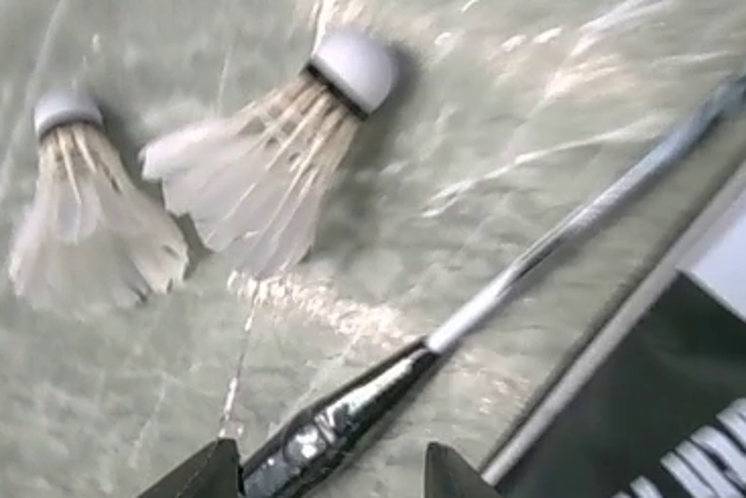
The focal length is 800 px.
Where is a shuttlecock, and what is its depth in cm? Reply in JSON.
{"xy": [82, 265], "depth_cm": 32.0}
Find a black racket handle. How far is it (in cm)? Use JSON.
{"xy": [326, 433], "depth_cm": 28.2}
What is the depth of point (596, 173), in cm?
24.6
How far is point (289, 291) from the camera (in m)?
0.303
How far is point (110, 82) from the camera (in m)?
0.322
